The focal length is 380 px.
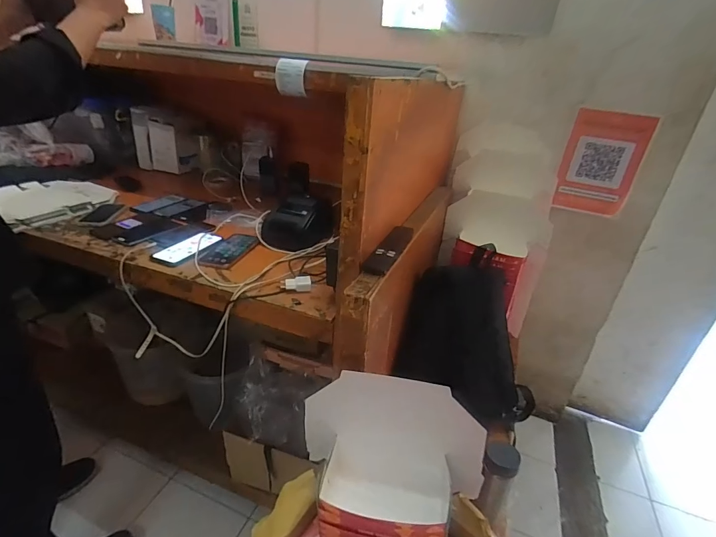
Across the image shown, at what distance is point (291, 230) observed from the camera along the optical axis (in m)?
0.963

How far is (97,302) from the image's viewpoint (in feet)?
5.159

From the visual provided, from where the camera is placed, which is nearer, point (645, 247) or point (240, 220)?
point (240, 220)

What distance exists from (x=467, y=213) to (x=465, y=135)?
0.337 m

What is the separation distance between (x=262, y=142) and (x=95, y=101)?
66.1cm

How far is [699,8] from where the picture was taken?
2.954 ft

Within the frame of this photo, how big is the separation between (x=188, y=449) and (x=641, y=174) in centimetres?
158.5

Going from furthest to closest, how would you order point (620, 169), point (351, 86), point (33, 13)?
point (620, 169)
point (33, 13)
point (351, 86)

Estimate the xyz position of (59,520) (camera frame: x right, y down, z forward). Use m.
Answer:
(-0.801, 0.677, 1.021)

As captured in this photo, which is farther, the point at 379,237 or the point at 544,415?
the point at 544,415

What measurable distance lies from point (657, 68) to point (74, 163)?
1.889 m

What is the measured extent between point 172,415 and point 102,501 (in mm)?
299

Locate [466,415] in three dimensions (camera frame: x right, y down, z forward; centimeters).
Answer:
(16.2, 21.8, 56.7)

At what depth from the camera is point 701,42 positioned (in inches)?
36.81

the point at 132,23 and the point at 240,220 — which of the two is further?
the point at 132,23

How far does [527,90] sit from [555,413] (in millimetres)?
1186

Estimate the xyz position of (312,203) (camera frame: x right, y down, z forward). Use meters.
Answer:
(-0.120, -0.171, 1.002)

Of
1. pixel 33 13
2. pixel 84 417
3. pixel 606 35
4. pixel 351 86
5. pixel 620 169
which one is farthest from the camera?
pixel 84 417

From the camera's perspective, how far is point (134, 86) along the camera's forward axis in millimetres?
1444

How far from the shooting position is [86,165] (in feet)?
4.766

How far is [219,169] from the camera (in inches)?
56.26

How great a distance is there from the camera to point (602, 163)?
1.138 metres

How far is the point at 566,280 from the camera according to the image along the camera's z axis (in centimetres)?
125.8
